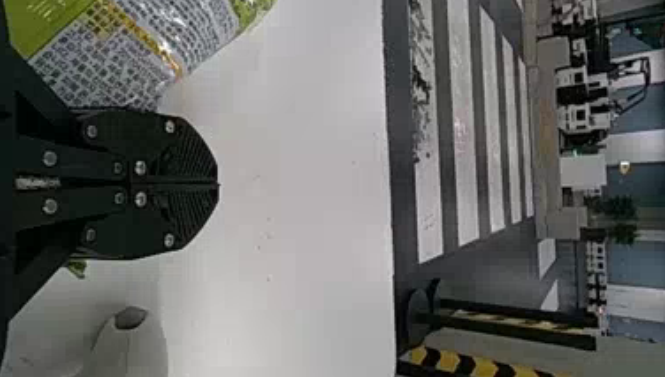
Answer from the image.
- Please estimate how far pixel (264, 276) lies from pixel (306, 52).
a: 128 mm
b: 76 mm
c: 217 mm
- c
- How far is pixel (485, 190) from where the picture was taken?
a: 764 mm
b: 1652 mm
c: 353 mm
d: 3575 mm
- d
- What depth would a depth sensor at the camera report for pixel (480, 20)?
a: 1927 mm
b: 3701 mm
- b
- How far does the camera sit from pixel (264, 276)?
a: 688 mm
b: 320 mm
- b
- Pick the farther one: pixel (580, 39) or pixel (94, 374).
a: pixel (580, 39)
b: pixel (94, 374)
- a
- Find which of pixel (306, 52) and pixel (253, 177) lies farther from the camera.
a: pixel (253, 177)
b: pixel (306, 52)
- b
